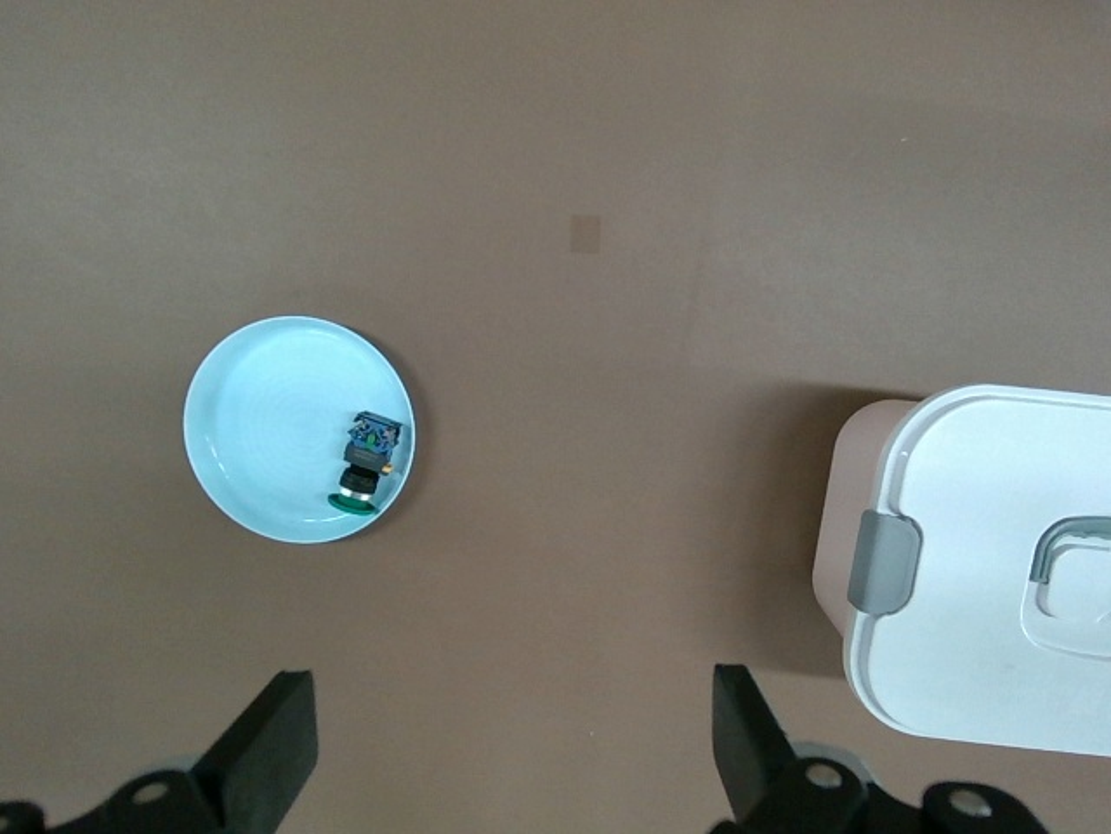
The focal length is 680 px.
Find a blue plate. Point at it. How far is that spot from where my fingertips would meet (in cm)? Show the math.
Where the fingertips would meet: at (519, 678), depth ≈ 16.4 cm
Blue plate: at (275, 398), depth ≈ 54.9 cm
Ahead = object depth - fingertip depth = 54.9 - 16.4 = 38.5 cm
Right of the fingertips ≈ -22.5 cm
Down from the fingertips ≈ -8.3 cm
Straight-line distance = √(ahead² + right² + down²) = √(38.5² + (-22.5)² + (-8.3)²) = 45.4 cm
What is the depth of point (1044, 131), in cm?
53.1
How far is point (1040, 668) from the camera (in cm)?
42.9
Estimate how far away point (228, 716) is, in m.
0.59
